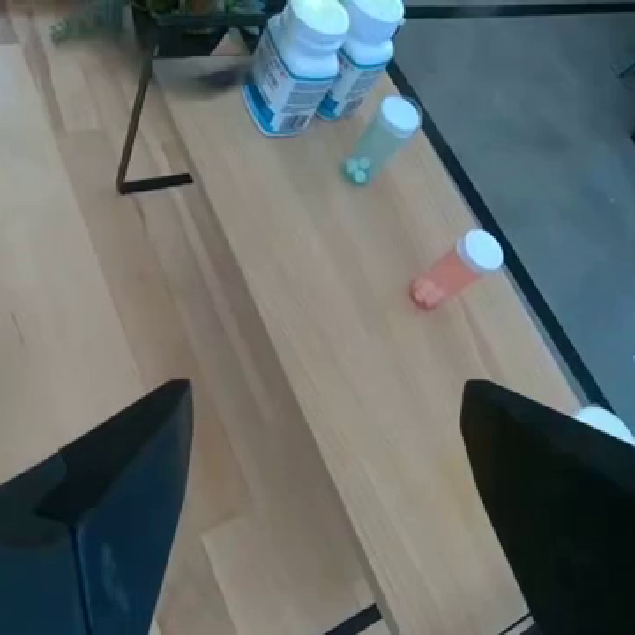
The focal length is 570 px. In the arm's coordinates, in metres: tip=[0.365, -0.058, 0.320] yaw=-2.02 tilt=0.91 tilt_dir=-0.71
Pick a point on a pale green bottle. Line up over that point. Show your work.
Pale green bottle: pixel (381, 136)
Going straight down, the gripper lands at: (127, 561)
Error right in the image ≈ 0.109 m
Error up in the image ≈ 0.232 m
Image right, in the arm's axes = (cos(yaw), sin(yaw)) = (cos(-2.02), sin(-2.02)) = (-0.434, -0.901)
Image up, in the arm's axes = (-sin(yaw), cos(yaw)) = (0.901, -0.434)
Move = error right · image right + error up · image up = 0.109 · (-0.434, -0.901) + 0.232 · (0.901, -0.434) = (0.162, -0.199) m
Target = tip + move = (0.365, -0.058) + (0.162, -0.199) = (0.527, -0.257) m
Length of the move = √(0.162² + (-0.199)²) = 0.257 m
Lined up to begin with (within 0.02 m)? 0.257 ≥ 0.02, so no
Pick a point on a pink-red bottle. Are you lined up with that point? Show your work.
Pink-red bottle: pixel (457, 270)
Going straight down, the gripper lands at: (127, 561)
Error right in the image ≈ 0.155 m
Error up in the image ≈ 0.147 m
Image right, in the arm's axes = (cos(yaw), sin(yaw)) = (cos(-2.02), sin(-2.02)) = (-0.434, -0.901)
Image up, in the arm's axes = (-sin(yaw), cos(yaw)) = (0.901, -0.434)
Move = error right · image right + error up · image up = 0.155 · (-0.434, -0.901) + 0.147 · (0.901, -0.434) = (0.065, -0.203) m
Target = tip + move = (0.365, -0.058) + (0.065, -0.203) = (0.430, -0.261) m
Length of the move = √(0.065² + (-0.203)²) = 0.213 m
Lined up (within 0.02 m)? 0.213 ≥ 0.02, so no
